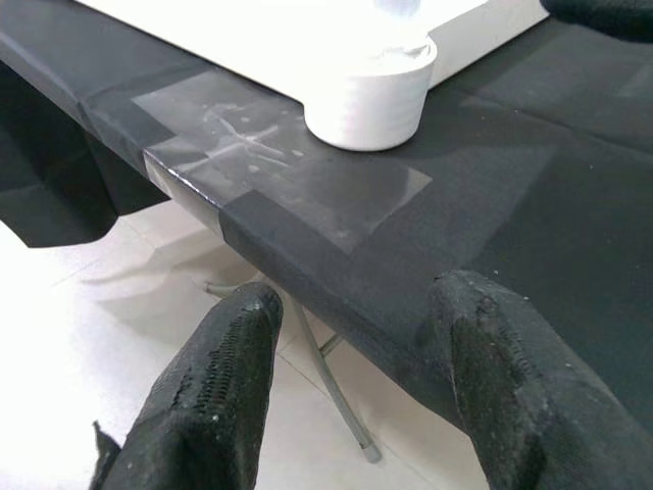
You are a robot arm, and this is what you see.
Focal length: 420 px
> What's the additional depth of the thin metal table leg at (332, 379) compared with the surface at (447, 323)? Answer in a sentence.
The thin metal table leg at (332, 379) is farther by 779 millimeters.
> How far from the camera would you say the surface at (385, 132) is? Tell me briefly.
About 221 millimeters from the camera.
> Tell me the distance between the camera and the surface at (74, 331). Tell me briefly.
Roughly 956 millimeters from the viewpoint.
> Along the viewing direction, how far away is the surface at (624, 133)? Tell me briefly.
251 millimeters from the camera.
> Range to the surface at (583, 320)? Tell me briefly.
Approximately 153 millimeters.
